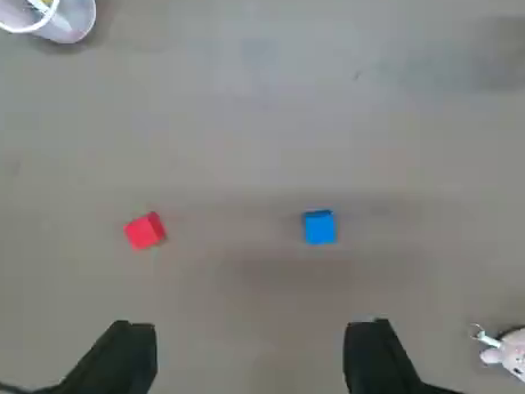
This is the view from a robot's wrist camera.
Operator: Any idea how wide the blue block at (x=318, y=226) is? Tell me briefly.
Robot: Just about 4.1 cm.
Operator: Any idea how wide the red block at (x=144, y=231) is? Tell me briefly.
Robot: Just about 4.8 cm.
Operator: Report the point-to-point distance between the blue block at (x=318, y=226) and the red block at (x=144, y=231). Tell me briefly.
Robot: Roughly 22.0 cm in a straight line.
